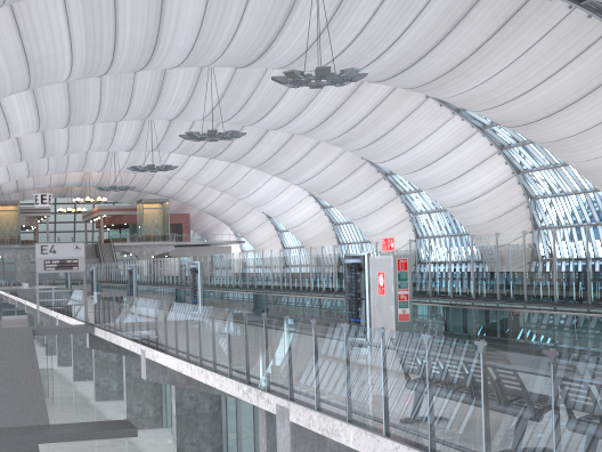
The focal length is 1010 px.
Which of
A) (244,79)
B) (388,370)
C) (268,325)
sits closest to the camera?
(388,370)

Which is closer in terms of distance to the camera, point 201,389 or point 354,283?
point 354,283

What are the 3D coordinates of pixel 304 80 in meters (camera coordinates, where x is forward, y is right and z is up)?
(41.95, 0.13, 5.95)

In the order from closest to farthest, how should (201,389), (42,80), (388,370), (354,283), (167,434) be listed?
(388,370) < (354,283) < (201,389) < (167,434) < (42,80)

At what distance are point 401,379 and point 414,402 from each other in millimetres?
310

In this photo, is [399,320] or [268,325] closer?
[268,325]

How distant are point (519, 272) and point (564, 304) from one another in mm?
1979

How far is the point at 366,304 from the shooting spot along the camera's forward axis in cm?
1947

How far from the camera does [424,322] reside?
64.7ft

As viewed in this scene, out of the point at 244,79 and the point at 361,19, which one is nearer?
the point at 361,19

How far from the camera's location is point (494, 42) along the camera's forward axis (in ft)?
163

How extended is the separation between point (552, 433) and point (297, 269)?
24.3m

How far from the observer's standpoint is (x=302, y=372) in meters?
12.2

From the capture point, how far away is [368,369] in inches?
404

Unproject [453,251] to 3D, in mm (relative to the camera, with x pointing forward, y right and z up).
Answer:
(21837, 3208, -555)

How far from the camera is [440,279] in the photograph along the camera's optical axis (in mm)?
22392

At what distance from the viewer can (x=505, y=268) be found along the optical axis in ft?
65.1

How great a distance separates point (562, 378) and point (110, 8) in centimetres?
3825

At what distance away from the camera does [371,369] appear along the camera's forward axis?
1020 centimetres

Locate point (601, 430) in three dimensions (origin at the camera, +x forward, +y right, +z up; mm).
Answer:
(6676, 1928, -1323)

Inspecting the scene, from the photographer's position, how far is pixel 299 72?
135 feet

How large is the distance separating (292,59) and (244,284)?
58.2ft

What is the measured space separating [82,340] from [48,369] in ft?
35.9
